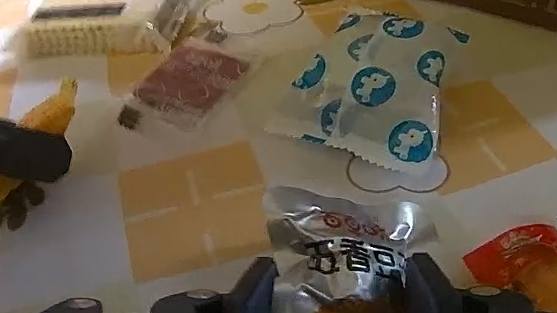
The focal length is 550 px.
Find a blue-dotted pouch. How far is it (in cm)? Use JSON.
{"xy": [365, 95], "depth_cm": 22.1}
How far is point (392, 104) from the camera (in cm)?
21.7
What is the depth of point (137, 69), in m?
0.279
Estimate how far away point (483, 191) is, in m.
0.209
